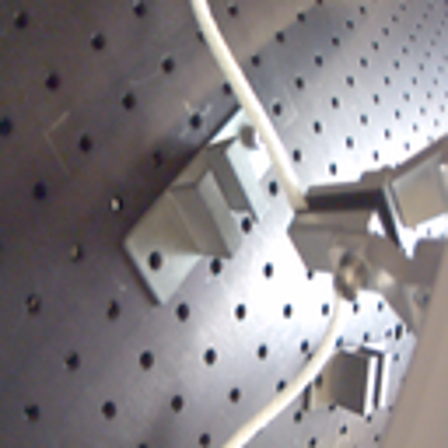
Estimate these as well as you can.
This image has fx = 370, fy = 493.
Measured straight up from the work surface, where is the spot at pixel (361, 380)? 2.3 centimeters.
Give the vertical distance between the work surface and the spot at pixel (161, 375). 0.0 centimeters.
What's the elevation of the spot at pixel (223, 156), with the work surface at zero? 2.3 centimeters.
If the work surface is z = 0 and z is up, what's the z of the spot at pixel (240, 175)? 2.7 centimeters.
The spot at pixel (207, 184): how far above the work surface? 2.8 centimeters.
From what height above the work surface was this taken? 15.6 centimeters.
